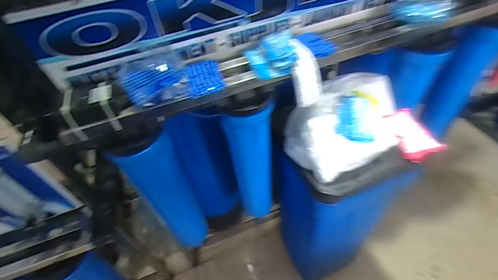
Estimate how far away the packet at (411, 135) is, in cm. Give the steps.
Edges: (399, 109), (426, 158)
True size ~ 13.9 cm
Size in the image = sqrt((426 - 399)**2 + (158 - 109)**2) = 56 px
Focal length ~ 270 px
Distance from the camera = focal length * true size / size in the image = 270 * 13.9 / 56 = 67.0 cm
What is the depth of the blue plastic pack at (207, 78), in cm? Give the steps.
Edges: (188, 88), (223, 77)
True size ~ 7.0 cm
Size in the image = sqrt((223 - 188)**2 + (88 - 77)**2) = 37 px
Distance from the camera = focal length * true size / size in the image = 270 * 7.0 / 37 = 51.1 cm
